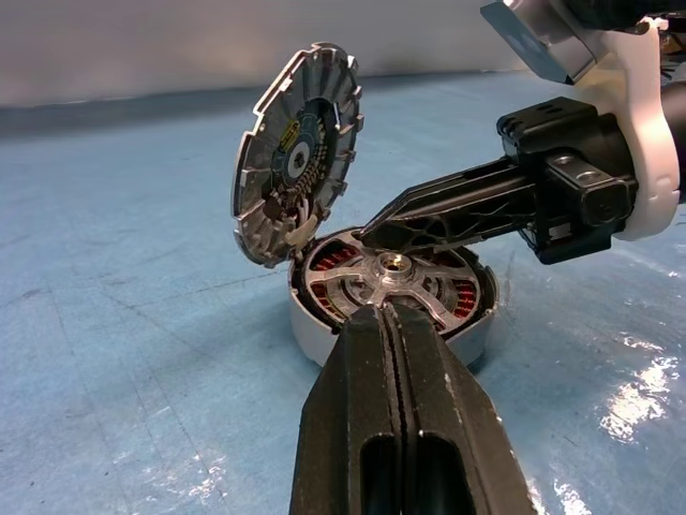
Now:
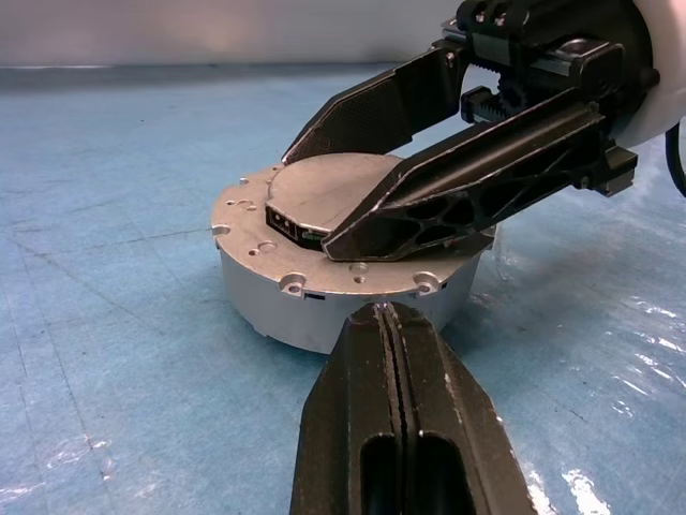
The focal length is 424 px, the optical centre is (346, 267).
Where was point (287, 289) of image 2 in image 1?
hidden
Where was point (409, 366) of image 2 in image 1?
on the gripper
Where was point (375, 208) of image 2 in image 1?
moved
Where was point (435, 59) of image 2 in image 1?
moved
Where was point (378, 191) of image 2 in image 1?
moved
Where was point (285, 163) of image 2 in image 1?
moved
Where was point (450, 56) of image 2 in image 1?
moved
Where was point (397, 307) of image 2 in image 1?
on the gripper
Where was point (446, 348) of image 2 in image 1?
on the gripper
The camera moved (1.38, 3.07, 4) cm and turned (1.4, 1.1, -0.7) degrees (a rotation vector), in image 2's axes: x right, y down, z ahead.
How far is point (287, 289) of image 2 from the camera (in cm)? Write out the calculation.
In image 1: hidden, so can't triangulate
Estimated depth ≈ 12.0 cm
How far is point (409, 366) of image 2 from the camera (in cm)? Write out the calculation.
In image 1: it moves with the camera, so can't triangulate
Estimated depth ≈ 7.1 cm
